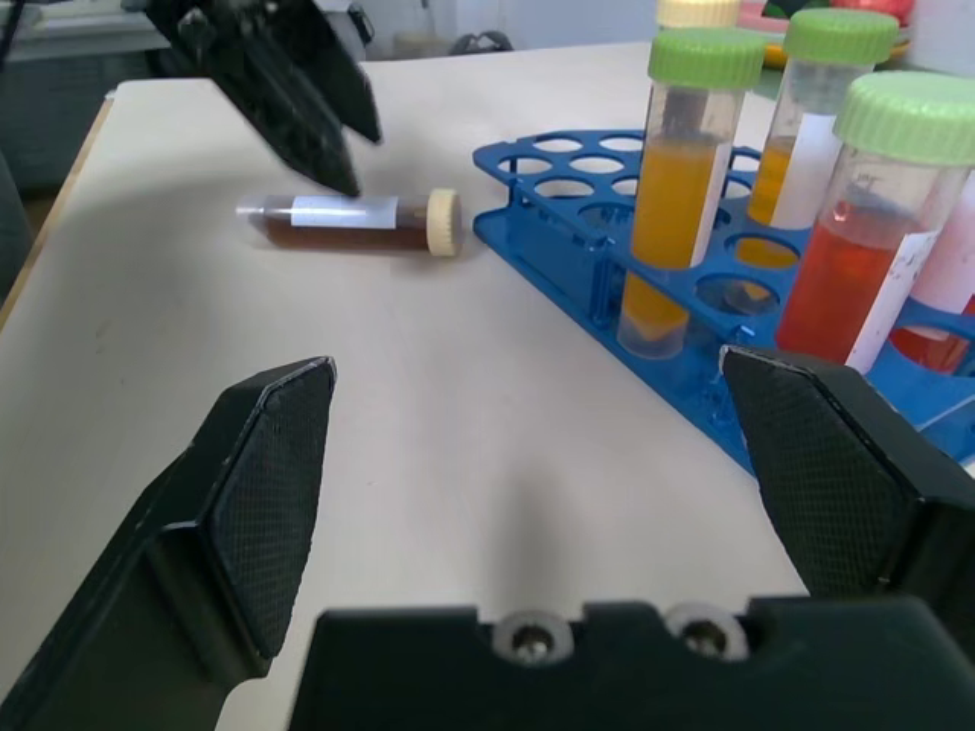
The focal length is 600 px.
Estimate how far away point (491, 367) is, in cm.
24.3
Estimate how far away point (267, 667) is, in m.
0.072
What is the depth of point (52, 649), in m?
0.050
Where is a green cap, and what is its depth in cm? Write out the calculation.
Location: (689, 57)
Endpoints: (651, 57), (762, 57)
Apparent size = 762 − 651 = 111 px
Physical size ≈ 3.2 cm
Depth = focal length × physical size ÷ apparent size = 600 × 3.2 ÷ 111 = 17.3 cm
